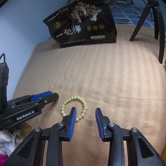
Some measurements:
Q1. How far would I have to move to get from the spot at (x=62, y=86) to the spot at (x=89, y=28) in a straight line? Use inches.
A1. Straight line: 7.7 inches.

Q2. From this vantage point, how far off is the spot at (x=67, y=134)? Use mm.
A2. The spot at (x=67, y=134) sits about 63 millimeters away.

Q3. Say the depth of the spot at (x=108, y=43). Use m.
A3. I'd estimate 0.219 meters.

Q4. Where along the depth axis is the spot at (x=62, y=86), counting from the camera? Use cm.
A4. 20.6 centimeters from the camera.

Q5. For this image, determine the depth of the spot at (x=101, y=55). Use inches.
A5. The camera is 8.1 inches from the spot at (x=101, y=55).

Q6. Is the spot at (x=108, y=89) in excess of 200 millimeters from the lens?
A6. No

